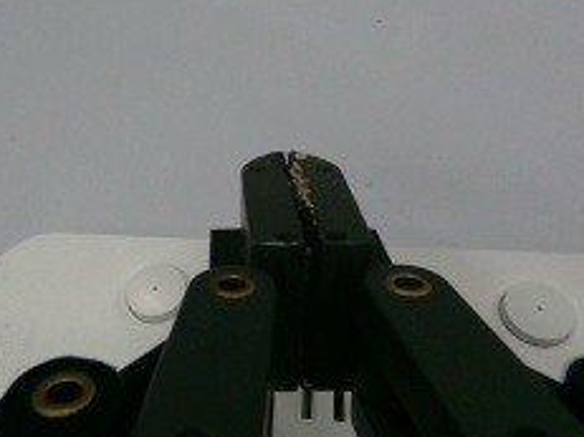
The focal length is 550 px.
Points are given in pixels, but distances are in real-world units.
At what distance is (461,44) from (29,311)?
0.716 feet

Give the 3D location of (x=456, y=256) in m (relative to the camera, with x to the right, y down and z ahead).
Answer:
(0.039, 0.009, 0.139)

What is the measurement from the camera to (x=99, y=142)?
0.223 meters

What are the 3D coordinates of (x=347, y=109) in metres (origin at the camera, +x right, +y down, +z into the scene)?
(0.023, -0.046, 0.232)

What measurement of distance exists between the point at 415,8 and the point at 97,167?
175mm

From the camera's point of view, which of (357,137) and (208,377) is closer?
(208,377)

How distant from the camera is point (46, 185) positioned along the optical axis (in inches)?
8.17

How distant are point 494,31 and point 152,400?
260 mm

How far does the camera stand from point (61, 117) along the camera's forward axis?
0.233 meters

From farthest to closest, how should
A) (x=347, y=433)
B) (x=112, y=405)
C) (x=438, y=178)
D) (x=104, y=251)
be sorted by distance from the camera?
1. (x=438, y=178)
2. (x=104, y=251)
3. (x=347, y=433)
4. (x=112, y=405)

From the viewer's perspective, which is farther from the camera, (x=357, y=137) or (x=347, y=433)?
(x=357, y=137)

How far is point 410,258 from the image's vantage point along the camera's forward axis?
13.3cm

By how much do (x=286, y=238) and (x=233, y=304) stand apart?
1.5 centimetres

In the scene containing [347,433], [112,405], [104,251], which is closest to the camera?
[112,405]

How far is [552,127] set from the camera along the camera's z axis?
0.223 metres

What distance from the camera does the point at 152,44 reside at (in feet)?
0.869

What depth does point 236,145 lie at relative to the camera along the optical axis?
220 millimetres

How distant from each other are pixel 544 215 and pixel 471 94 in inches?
2.64

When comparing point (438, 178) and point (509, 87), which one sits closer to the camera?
point (438, 178)

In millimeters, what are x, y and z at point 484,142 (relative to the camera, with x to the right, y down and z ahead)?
(73, -29, 218)

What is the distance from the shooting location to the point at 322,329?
0.266ft

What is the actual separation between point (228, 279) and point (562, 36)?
24.9 cm

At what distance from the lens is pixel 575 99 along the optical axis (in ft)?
0.769
